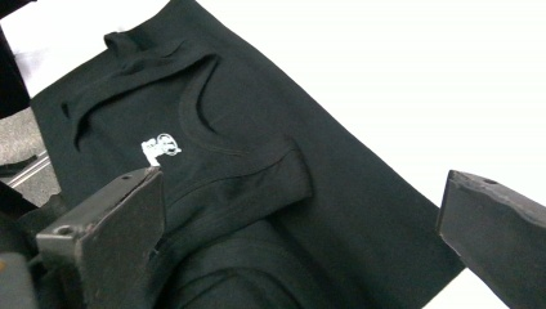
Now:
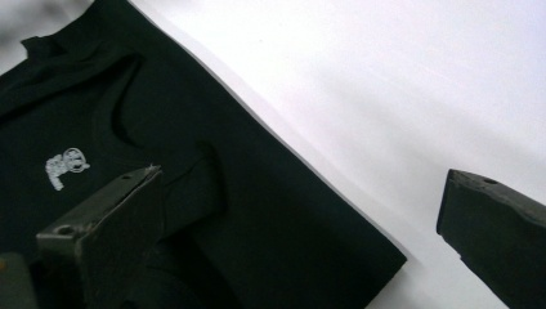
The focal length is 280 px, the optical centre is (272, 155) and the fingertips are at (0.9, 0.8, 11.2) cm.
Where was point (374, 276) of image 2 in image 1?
[451, 259]
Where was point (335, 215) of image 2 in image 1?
[411, 204]
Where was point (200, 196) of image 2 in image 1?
[292, 182]
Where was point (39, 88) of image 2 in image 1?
[132, 78]
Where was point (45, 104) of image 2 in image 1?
[136, 93]
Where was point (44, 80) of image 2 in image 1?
[135, 72]
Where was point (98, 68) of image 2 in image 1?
[182, 65]
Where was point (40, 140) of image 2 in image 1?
[135, 125]
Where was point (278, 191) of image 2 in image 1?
[358, 181]
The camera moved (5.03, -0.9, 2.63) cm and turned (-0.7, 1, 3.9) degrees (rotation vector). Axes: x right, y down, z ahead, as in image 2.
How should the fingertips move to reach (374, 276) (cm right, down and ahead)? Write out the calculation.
Same point in image 1: (451, 259)
Lens distortion: small
With the camera's turn undone = (451, 259) rotated by (0.7, -1, -3.9) degrees = (450, 242)
Shift in x = 450 − 374 = 76 px
Pixels from centre = 450 − 272 = 178 px
Depth = (focal length × move right − pixels from centre × move ahead) / shift = (280 × 5.03 − 178 × 2.63) / 76 = (1408.4 − 468.14) / 76 = 940.26 / 76 = 12.4 cm
Right of the camera = (x − centre x) × depth / focal length = (374 − 272) × 12.4 / 280 = 4.5 cm
Down from the camera = (y − centre y) × depth / focal length = (276 − 155) × 12.4 / 280 = 5.4 cm
Offset = (right, down, depth) − fingertips = (4.5, 5.4, 12.4) − (0.9, 0.8, 11.2) = (3.6, 4.6, 1.2) cm
If I closed now, would that point be between the fingertips? no
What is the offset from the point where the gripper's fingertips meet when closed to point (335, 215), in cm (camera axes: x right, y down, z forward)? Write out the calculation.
Same point in image 1: (411, 204)
Lens distortion: small
With the camera's turn undone = (411, 204) rotated by (0.7, -1, -3.9) degrees = (408, 191)
Shift in x = 408 − 335 = 73 px
Pixels from centre = 408 − 272 = 136 px
Depth = (focal length × move right − pixels from centre × move ahead) / shift = (280 × 5.03 − 136 × 2.63) / 73 = (1408.4 − 357.68) / 73 = 1050.72 / 73 = 14.4 cm
Right of the camera = (x − centre x) × depth / focal length = (335 − 272) × 14.4 / 280 = 3.2 cm
Down from the camera = (y − centre y) × depth / focal length = (215 − 155) × 14.4 / 280 = 3.1 cm
Offset = (right, down, depth) − fingertips = (3.2, 3.1, 14.4) − (0.9, 0.8, 11.2) = (2.3, 2.3, 3.2) cm
If I closed now, would that point be between the fingertips? no
